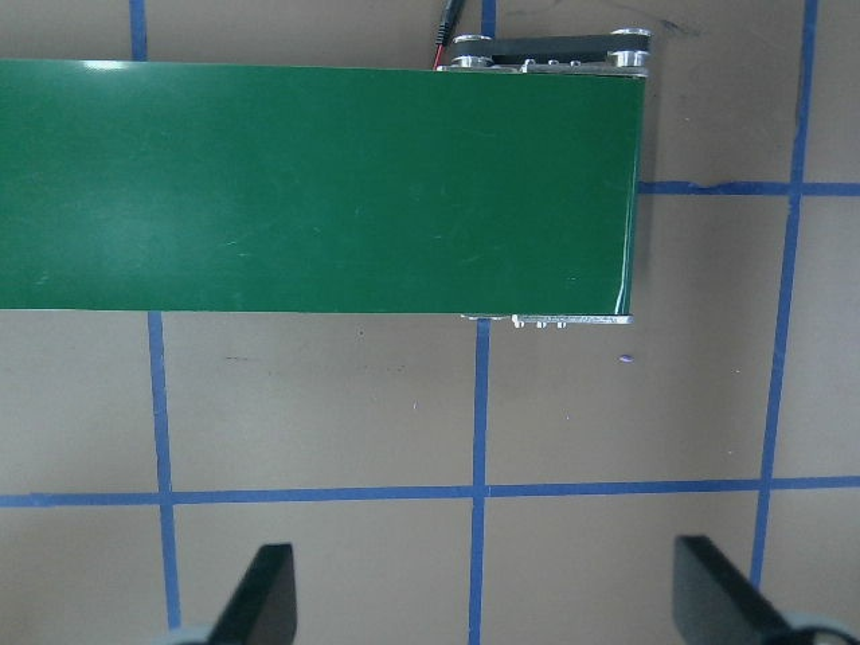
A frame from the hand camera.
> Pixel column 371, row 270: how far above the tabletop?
Its height is 0.068m.
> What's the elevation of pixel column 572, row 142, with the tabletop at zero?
It's 0.066m up.
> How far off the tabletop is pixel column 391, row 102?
It's 0.066m up.
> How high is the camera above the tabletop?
It's 0.463m up.
